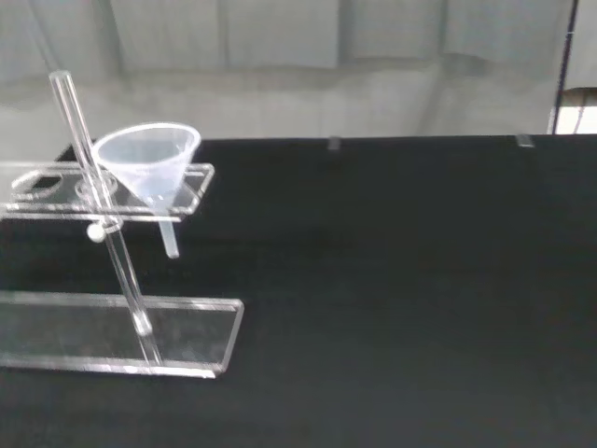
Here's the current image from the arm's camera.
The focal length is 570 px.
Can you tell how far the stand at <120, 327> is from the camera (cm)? roughly 62.1 cm
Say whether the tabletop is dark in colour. Yes, it is.
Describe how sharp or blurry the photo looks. The photo is somewhat soft and blurry, with little fine detail.
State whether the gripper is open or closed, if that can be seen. No gripper fingers are visible in the photo, so it can't be told whether it is open or closed.
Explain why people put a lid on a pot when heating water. A lid traps heat and steam, so the water boils faster and uses less energy.
